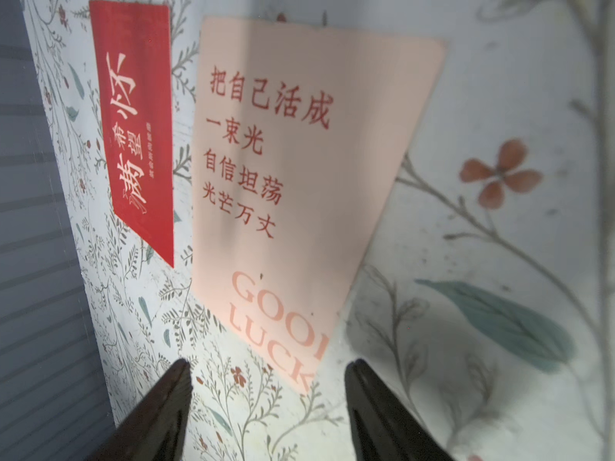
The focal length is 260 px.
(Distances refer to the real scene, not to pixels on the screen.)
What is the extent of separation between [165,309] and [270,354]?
12.0 centimetres

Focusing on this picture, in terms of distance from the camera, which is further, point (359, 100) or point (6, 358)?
point (6, 358)

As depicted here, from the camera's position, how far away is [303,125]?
3.54 inches

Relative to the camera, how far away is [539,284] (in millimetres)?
70

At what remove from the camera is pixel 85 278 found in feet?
1.142

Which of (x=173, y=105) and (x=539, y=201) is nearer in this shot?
(x=539, y=201)

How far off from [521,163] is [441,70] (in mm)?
27

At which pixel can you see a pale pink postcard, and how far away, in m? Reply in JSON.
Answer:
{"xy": [298, 180], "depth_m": 0.097}

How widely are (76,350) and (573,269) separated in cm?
66.1

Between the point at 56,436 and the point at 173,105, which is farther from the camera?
the point at 56,436

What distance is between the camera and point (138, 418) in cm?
6.2

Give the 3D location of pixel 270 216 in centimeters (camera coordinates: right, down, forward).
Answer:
(-1.7, -0.6, 11.0)

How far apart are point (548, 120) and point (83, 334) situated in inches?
25.20

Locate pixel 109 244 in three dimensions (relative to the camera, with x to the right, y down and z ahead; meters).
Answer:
(-0.207, 0.014, 0.244)

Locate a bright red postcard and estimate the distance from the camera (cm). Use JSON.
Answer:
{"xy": [136, 132], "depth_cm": 15.2}

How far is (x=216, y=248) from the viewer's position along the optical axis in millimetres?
138

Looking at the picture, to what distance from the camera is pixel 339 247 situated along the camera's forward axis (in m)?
0.096

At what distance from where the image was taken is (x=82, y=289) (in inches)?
15.80

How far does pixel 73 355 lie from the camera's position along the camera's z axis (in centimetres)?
43.9
